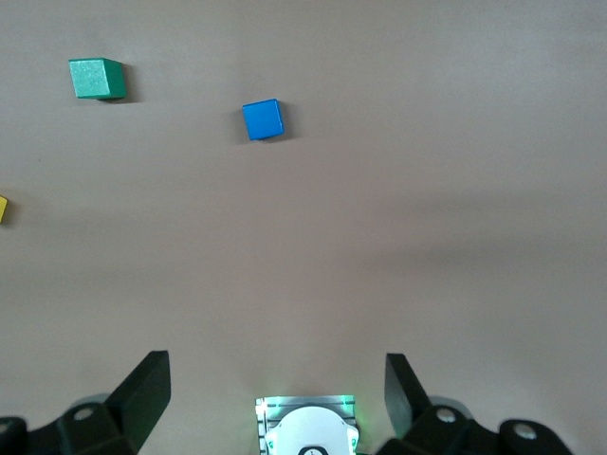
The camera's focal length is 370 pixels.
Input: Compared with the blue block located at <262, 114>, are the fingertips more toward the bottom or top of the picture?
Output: bottom
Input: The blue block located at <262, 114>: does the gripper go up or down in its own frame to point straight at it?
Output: up
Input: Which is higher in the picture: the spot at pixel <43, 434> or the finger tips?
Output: the finger tips
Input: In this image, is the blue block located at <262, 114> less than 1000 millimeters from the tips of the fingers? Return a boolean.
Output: true
